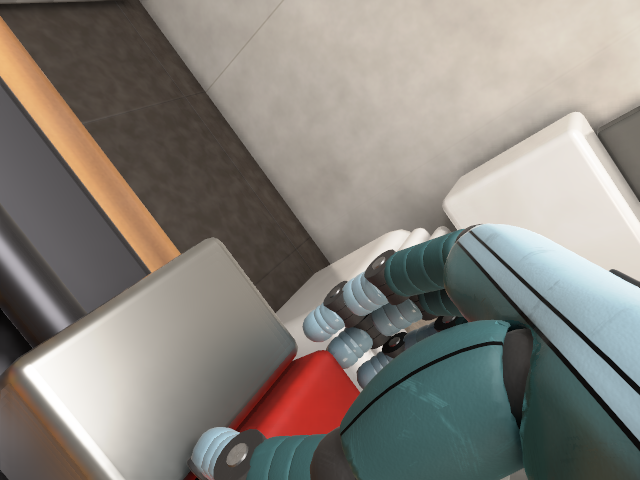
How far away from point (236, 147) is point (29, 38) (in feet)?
2.044

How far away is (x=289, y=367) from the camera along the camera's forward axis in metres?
0.169

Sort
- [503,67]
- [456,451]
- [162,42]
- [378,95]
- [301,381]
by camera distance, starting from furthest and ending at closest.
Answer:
[162,42] > [378,95] > [503,67] > [301,381] > [456,451]

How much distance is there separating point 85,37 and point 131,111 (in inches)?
9.68

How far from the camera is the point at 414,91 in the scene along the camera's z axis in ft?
4.075

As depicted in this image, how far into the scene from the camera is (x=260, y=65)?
142.6 centimetres

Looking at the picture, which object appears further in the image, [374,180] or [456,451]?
[374,180]

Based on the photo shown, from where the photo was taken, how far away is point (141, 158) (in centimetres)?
127.2

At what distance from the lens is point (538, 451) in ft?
0.212

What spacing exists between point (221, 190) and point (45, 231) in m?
1.252

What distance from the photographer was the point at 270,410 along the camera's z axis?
0.467 feet

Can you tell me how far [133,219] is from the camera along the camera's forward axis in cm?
25.4

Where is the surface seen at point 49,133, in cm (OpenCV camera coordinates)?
(-14.0, -5.5, 24.2)

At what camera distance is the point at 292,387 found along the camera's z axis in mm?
150

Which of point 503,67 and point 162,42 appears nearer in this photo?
point 503,67

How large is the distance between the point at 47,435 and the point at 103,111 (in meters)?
1.312

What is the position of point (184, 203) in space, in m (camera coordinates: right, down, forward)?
(-0.379, -0.102, 1.306)

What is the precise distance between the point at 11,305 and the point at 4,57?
0.162 meters

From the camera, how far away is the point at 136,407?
12.2 cm

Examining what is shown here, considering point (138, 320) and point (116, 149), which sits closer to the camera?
point (138, 320)

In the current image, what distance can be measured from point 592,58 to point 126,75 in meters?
1.214

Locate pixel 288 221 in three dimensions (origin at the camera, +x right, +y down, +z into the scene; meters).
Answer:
(-0.106, -0.062, 1.573)

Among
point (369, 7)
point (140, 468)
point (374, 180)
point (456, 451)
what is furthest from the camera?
point (374, 180)
